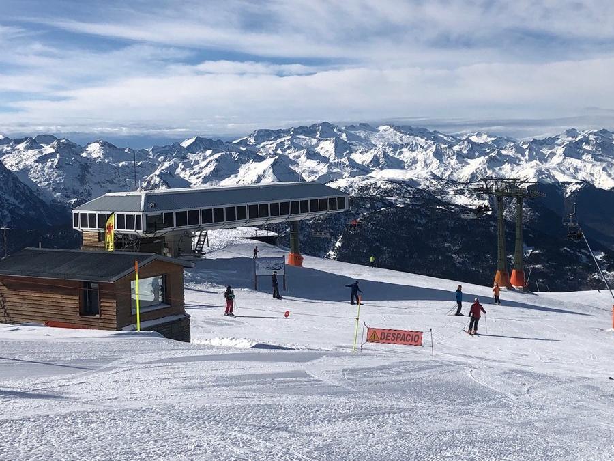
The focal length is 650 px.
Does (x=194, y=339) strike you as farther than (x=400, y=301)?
No

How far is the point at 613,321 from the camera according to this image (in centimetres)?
3258

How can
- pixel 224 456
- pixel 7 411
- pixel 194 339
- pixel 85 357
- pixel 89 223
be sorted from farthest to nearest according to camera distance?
pixel 89 223 → pixel 194 339 → pixel 85 357 → pixel 7 411 → pixel 224 456

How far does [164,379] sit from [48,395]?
224cm

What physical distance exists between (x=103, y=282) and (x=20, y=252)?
7.32 metres

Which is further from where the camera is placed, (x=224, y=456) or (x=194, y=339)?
(x=194, y=339)

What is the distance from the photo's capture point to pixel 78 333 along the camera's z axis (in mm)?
19975

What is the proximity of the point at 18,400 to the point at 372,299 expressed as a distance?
98.6ft

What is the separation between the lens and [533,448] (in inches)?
379

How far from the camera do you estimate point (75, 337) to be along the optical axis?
18.8 meters

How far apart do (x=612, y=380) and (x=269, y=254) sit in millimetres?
41438

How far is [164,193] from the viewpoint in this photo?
153 feet

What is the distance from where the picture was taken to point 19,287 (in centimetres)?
2633

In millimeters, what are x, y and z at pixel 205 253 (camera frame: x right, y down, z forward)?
(-7806, 1785, 50513)

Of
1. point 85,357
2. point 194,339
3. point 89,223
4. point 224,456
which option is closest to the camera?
point 224,456

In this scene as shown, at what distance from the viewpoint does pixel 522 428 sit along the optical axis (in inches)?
420

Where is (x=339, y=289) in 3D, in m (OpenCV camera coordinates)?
(2.16, 3.94, 43.17)

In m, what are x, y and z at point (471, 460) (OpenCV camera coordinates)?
(2.27, 3.18, 8.90)

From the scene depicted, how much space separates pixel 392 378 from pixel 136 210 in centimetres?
3366

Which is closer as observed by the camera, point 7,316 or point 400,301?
point 7,316

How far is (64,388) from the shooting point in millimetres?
12267

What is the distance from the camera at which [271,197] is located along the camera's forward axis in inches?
2110

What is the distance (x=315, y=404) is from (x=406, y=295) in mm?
30080
